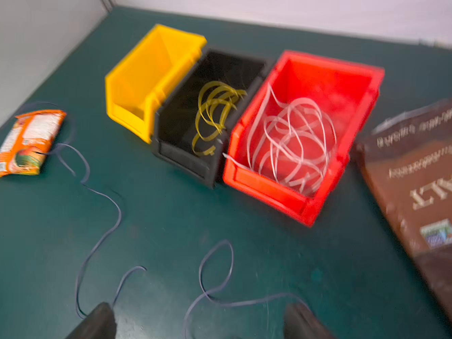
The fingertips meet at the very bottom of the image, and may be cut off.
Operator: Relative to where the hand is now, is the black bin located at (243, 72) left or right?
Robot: right
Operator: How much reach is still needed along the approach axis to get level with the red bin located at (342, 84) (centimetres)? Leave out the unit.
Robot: 26.5
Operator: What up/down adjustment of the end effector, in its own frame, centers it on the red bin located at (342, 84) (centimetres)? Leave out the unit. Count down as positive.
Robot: -6.6
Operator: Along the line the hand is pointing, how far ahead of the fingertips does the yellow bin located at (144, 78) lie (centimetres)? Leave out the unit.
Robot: 41.3
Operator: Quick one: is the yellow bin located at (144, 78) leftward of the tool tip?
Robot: yes
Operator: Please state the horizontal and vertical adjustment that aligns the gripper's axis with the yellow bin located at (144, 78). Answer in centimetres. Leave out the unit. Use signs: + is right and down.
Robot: (-10.3, -6.6)
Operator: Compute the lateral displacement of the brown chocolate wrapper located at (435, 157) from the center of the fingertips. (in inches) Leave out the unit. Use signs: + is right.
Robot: +10.8
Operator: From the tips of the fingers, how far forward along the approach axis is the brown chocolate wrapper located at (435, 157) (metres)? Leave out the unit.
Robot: 0.190
